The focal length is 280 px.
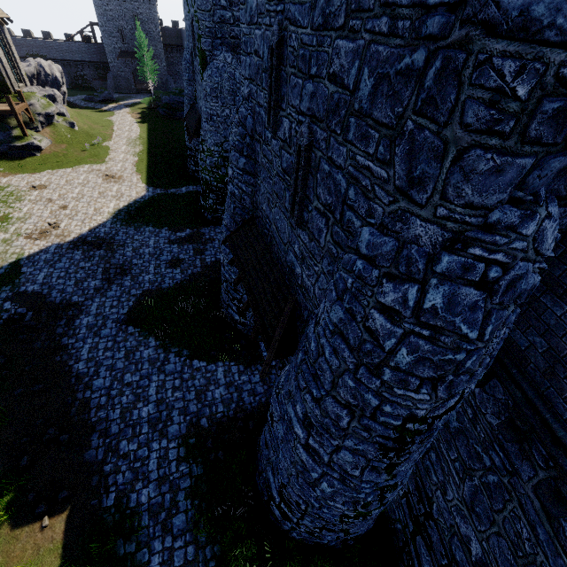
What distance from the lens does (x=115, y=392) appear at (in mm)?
11461

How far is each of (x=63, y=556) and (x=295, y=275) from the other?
404 inches

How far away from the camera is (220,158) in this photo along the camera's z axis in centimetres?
1950

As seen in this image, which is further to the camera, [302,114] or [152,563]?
[152,563]

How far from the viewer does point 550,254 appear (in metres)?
3.45

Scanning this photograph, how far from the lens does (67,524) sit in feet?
27.9

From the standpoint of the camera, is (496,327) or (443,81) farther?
(496,327)

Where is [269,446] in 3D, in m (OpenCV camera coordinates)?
(-0.45, 5.35, 9.33)

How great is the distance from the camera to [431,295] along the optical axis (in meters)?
3.29

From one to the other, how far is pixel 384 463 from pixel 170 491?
772 centimetres

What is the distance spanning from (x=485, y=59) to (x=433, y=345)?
285cm

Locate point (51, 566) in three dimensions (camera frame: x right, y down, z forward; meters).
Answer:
(-6.40, 7.82, 7.83)

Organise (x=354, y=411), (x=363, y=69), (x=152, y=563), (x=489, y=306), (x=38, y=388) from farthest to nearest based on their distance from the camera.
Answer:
(x=38, y=388) → (x=152, y=563) → (x=354, y=411) → (x=363, y=69) → (x=489, y=306)

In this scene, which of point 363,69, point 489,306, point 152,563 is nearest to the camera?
point 489,306

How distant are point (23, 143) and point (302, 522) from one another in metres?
35.8

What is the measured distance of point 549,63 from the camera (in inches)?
83.4

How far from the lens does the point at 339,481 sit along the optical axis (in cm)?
585

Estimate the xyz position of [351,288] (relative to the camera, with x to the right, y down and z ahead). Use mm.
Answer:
(1031, 74, 4312)

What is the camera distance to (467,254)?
3.13 metres

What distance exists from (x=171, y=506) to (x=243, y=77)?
1396cm

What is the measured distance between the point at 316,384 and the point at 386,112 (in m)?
4.63

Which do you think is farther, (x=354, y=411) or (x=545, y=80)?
(x=354, y=411)

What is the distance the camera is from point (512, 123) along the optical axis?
7.83 ft
